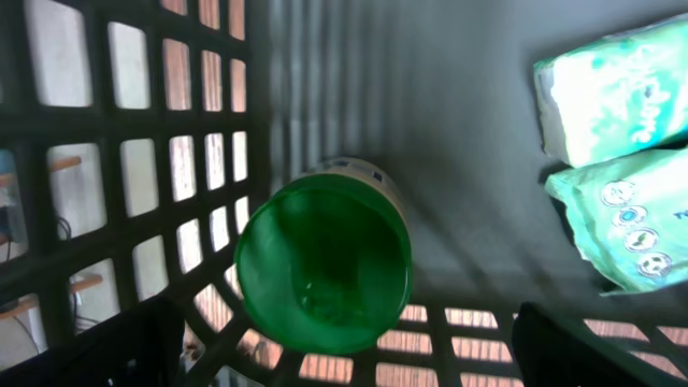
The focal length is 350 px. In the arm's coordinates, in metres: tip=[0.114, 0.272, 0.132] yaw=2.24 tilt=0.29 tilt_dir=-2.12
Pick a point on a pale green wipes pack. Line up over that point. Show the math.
Pale green wipes pack: pixel (621, 195)
Spot straight below the gripper: (351, 271)
Offset right in the image ≈ 0.123 m
Offset up in the image ≈ 0.022 m
Image right, in the arm's axes = (cos(yaw), sin(yaw)) = (cos(2.24), sin(2.24)) = (-0.620, 0.784)
Image up, in the arm's axes = (-sin(yaw), cos(yaw)) = (-0.784, -0.620)
Move = offset right × image right + offset up × image up = 0.123 × (-0.620, 0.784) + 0.022 × (-0.784, -0.620) = (-0.094, 0.083) m
Target = tip + move = (0.114, 0.272) + (-0.094, 0.083) = (0.020, 0.355) m
Length of the move = √((-0.094)² + 0.083²) = 0.125 m
Lined up to begin with (within 0.02 m)? 0.125 ≥ 0.02, so no
